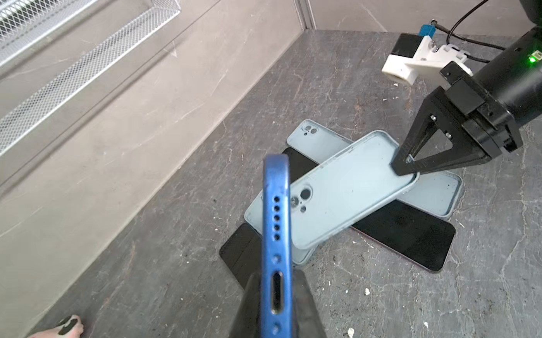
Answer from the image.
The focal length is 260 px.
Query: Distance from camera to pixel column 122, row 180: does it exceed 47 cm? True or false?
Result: true
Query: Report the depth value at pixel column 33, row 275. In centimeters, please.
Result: 56.7 cm
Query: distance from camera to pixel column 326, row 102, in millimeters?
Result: 605 mm
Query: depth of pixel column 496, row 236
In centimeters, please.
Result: 34.3 cm
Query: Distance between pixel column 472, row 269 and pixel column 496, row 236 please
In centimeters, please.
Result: 5.4 cm
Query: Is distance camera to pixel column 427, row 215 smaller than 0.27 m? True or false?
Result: false
